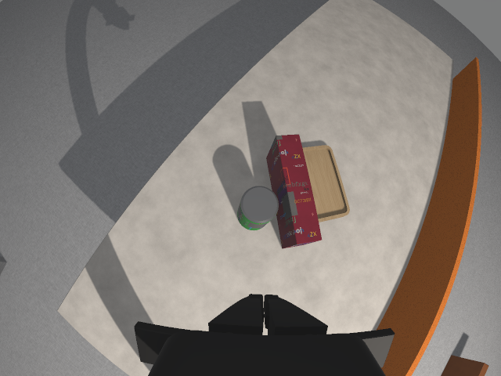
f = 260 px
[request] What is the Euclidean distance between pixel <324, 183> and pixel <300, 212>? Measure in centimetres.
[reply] approx. 18.3 centimetres
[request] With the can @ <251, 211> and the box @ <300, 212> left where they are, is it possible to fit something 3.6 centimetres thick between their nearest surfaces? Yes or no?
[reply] no
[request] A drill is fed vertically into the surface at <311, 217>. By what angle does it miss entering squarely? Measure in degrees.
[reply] approx. 0 degrees
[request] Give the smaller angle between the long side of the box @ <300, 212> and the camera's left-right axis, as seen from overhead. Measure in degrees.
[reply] approx. 81 degrees
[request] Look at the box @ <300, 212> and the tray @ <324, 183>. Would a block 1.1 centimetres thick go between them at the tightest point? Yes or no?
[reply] yes
